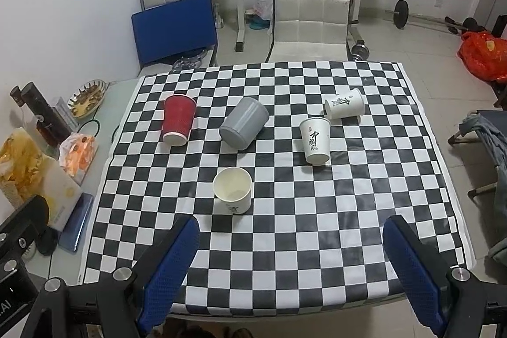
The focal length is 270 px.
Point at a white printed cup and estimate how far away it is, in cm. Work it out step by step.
Position in the image: (316, 140)
Opposite edges: (315, 117), (315, 165)
Apparent span = 165 - 117 = 48 px
Actual span: about 11.1 cm
Depth = focal length * actual span / apparent span = 270 * 11.1 / 48 = 62.4 cm
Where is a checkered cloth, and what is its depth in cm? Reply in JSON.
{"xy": [337, 243], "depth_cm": 52.2}
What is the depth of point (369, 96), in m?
0.768
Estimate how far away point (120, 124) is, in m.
0.701
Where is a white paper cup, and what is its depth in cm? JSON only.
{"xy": [232, 190], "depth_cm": 50.3}
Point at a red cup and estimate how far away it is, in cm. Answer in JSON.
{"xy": [178, 120], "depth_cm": 62.6}
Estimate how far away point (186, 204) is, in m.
0.567
